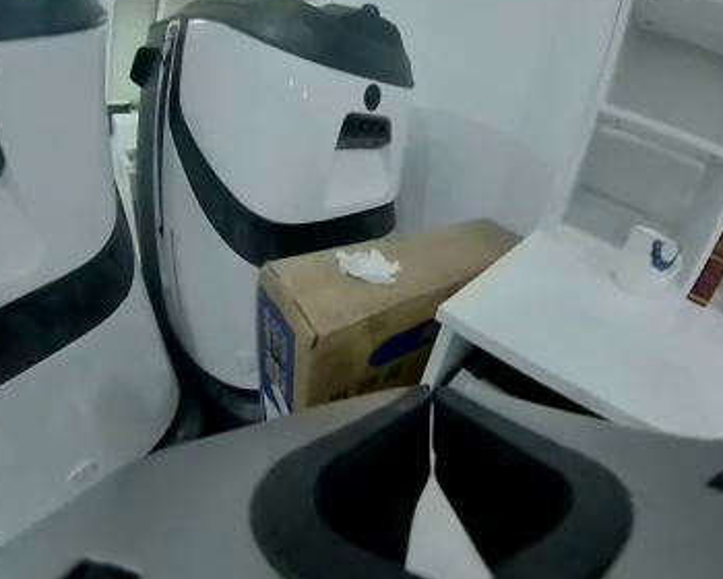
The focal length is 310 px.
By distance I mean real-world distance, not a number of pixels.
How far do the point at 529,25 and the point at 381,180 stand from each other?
57.7cm

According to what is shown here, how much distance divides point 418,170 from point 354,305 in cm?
70.0

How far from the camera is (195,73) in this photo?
18.56 inches

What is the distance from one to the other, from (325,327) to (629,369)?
32.8 cm

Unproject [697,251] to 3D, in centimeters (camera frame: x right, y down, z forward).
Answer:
(56.8, -4.0, 34.4)

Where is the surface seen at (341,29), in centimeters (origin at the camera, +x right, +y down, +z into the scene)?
(-5.6, -45.0, 44.2)

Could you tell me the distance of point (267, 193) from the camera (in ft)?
1.759

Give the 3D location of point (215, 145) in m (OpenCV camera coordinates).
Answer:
(-0.266, -0.241, 0.508)

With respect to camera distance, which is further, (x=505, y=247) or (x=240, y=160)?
(x=505, y=247)

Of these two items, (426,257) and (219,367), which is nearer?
(426,257)

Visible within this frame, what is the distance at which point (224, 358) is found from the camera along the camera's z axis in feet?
2.449

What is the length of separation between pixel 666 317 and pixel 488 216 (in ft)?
1.895

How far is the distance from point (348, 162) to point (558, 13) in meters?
0.657

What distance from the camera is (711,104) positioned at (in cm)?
31.9

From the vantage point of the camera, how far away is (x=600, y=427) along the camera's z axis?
0.220ft

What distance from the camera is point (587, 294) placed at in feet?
1.128

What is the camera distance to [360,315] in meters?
0.398

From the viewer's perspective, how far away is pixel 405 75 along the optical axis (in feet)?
2.009

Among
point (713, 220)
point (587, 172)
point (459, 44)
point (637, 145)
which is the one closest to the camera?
point (713, 220)

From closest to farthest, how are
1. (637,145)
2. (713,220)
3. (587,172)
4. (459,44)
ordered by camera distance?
(713,220), (637,145), (587,172), (459,44)

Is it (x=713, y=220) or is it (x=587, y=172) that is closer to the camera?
(x=713, y=220)

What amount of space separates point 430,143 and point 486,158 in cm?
19.9

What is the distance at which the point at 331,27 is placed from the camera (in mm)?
430
